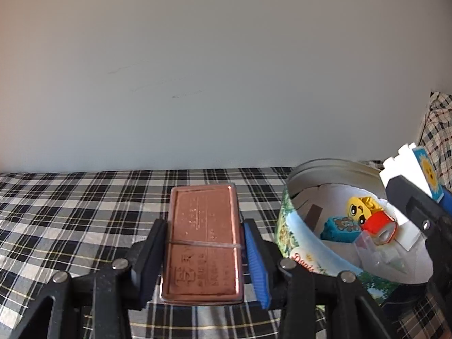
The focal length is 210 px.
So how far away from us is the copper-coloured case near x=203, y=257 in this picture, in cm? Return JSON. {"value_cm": 9.9}
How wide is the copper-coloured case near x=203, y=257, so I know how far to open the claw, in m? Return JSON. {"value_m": 0.040}
